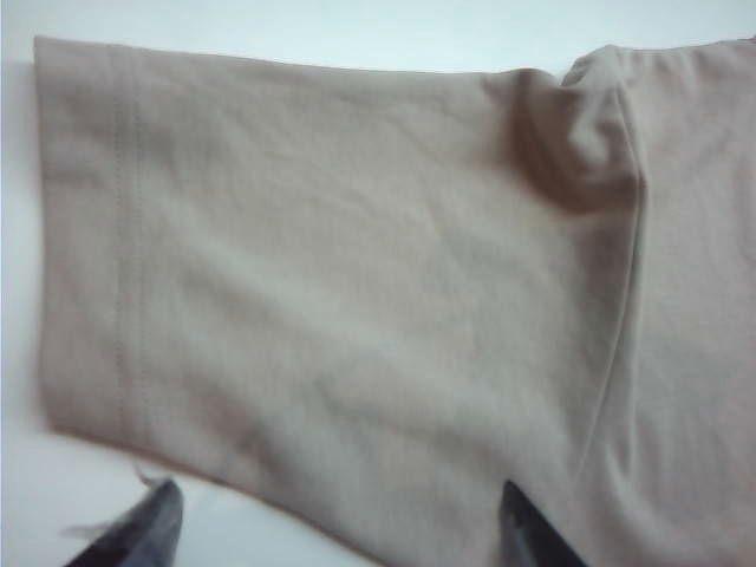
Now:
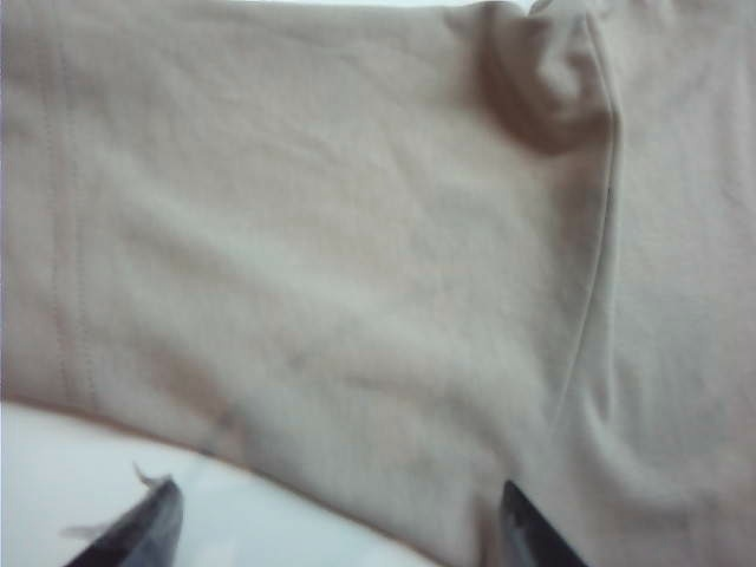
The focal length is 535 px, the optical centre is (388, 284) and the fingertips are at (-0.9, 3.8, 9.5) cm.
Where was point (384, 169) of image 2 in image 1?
[421, 223]
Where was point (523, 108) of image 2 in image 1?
[553, 169]
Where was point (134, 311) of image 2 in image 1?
[189, 353]
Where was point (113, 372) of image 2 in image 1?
[167, 411]
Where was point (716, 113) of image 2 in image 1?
[736, 177]
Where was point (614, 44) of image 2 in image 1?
[641, 110]
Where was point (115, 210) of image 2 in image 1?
[175, 257]
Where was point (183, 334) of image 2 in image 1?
[233, 377]
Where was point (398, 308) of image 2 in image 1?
[428, 355]
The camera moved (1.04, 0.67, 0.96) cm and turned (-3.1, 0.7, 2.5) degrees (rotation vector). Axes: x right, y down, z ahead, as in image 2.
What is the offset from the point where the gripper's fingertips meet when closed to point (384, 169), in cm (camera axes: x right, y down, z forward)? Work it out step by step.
In image 1: (421, 223)
Lens distortion: small
With the camera's turn undone = (421, 223) rotated by (3.1, -0.7, -2.5) degrees = (411, 192)
Disparity in x = 411 - 384 = 27 px
Pixels from centre = 411 - 388 = 23 px
Depth = (focal length * move right - pixels from centre * move ahead) / disparity = (535 * 1.04 - 23 * 0.96) / 27 = (556.4 - 22.08) / 27 = 534.32 / 27 = 19.8 cm
Right of the camera = (x - centre x) * depth / focal length = (384 - 388) * 19.8 / 535 = -0.1 cm
Down from the camera = (y - centre y) * depth / focal length = (169 - 284) * 19.8 / 535 = -4.3 cm
Offset = (right, down, depth) - fingertips = (-0.1, -4.3, 19.8) - (-0.9, 3.8, 9.5) = (0.8, -8.1, 10.3) cm
Between the fingers? no
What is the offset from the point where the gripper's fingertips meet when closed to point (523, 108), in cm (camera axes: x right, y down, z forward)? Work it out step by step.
In image 1: (553, 169)
Lens distortion: small
With the camera's turn undone = (553, 169) rotated by (3.1, -0.7, -2.5) degrees = (542, 132)
Disparity in y = 132 - 108 = 24 px
Pixels from centre = 132 - 284 = -152 px
Depth = (focal length * move down - pixels from centre * move ahead) / disparity = (535 * 0.67 - (-152) * 0.96) / 24 = (358.45 - (-145.92)) / 24 = 504.37 / 24 = 21.0 cm
Right of the camera = (x - centre x) * depth / focal length = (523 - 388) * 21.0 / 535 = 5.3 cm
Down from the camera = (y - centre y) * depth / focal length = (108 - 284) * 21.0 / 535 = -6.9 cm
Offset = (right, down, depth) - fingertips = (5.3, -6.9, 21.0) - (-0.9, 3.8, 9.5) = (6.2, -10.7, 11.5) cm
Between the fingers? no
